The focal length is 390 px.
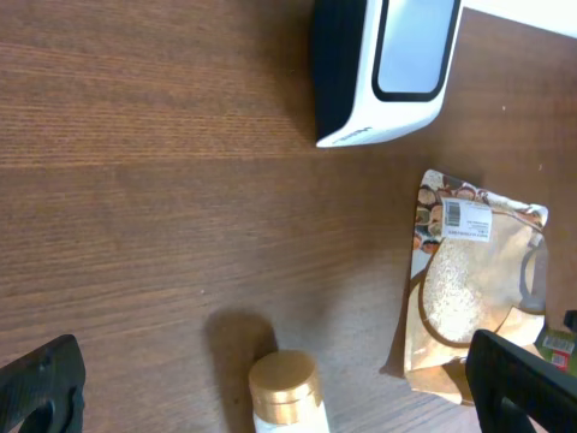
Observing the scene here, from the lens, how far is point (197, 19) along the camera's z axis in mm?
258

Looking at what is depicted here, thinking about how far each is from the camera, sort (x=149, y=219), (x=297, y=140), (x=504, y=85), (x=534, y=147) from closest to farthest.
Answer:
1. (x=149, y=219)
2. (x=297, y=140)
3. (x=504, y=85)
4. (x=534, y=147)

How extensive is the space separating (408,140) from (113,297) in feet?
0.940

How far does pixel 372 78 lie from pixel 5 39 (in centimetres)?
21.0

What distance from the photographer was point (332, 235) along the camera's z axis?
326 mm

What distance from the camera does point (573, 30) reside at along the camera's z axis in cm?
52.9

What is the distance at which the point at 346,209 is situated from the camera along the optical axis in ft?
1.094

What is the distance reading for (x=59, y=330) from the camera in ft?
0.719

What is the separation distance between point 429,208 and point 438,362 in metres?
0.147

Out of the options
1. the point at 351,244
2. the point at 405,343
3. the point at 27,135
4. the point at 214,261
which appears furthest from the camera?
the point at 405,343

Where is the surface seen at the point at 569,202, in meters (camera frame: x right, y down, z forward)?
(0.396, -0.019, 0.557)

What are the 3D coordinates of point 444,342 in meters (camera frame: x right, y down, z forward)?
(0.147, 0.119, 0.372)

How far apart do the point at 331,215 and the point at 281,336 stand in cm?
10.4

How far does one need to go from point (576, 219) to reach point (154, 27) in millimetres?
610

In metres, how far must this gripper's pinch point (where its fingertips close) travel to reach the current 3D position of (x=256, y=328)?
0.201

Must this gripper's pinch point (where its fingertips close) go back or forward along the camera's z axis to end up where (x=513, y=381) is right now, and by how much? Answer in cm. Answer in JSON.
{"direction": "back", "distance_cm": 1.7}

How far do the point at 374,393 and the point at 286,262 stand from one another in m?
0.160

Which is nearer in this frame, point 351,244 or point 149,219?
point 149,219

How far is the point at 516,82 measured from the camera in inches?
18.63

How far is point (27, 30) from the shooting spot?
207 mm

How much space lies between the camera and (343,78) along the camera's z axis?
263 mm

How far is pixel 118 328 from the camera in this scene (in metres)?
0.237

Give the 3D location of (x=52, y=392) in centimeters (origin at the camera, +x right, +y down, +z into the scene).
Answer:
(-5.0, 3.7, 8.1)

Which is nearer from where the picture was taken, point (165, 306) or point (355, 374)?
point (165, 306)

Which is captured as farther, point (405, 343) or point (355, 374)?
point (405, 343)

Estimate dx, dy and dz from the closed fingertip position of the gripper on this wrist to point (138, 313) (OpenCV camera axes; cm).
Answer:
(-9.1, 2.7, 14.8)

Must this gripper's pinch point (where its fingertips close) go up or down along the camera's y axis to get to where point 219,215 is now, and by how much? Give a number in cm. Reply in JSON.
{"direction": "up", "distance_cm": 3.4}
